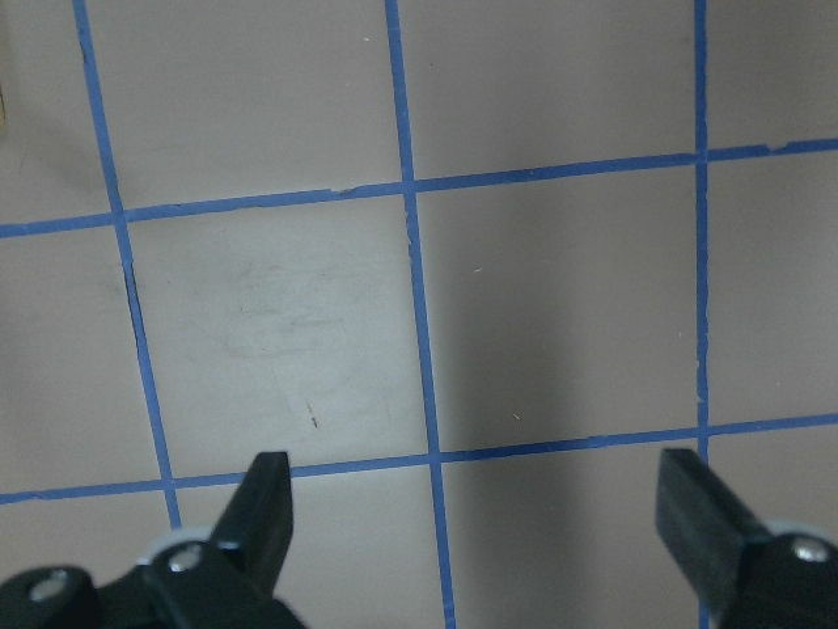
Need to know: does aligning with the blue tape lines located at (422, 326) require a leftward move of the jaws? (yes/no) -> Yes.
How much farther forward along the approach axis is the blue tape lines located at (422, 326) than the fingertips? -> 36.1 centimeters.
